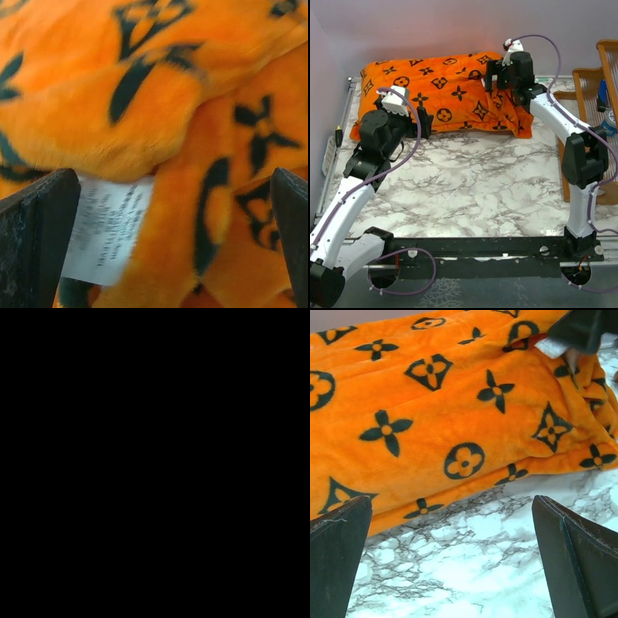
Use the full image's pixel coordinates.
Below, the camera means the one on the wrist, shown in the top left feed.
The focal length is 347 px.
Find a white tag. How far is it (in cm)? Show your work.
Position in the image: (106, 230)
Edges: (97, 284), (115, 183)
Span in the image = sqrt((115 - 97)^2 + (284 - 183)^2) = 103 px
Physical span ≈ 3.9 cm
Distance from the camera = focal length * physical span / span in the image = 347 * 3.9 / 103 = 13.1 cm
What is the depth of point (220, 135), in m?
0.156
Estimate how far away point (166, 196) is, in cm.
13.6
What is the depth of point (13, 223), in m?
0.094
